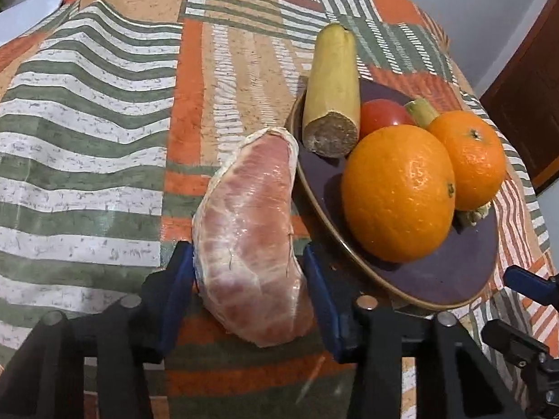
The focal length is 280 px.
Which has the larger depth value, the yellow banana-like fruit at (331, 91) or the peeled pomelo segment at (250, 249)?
yellow banana-like fruit

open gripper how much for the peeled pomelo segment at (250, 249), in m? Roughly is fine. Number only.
0.04

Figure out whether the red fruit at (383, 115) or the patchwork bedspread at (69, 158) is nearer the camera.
patchwork bedspread

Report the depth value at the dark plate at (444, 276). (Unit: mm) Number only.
134

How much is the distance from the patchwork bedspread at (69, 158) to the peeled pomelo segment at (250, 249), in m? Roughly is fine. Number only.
0.11

